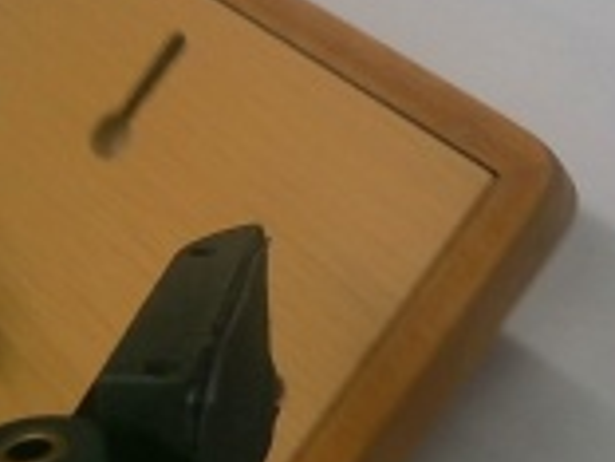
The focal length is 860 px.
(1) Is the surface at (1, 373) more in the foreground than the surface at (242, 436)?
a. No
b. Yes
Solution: a
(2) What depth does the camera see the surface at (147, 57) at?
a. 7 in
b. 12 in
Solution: a
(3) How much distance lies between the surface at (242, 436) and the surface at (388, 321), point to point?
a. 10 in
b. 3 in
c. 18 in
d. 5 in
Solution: b
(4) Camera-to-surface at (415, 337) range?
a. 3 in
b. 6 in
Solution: b
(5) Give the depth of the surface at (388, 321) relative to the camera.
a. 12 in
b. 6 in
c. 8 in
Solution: b
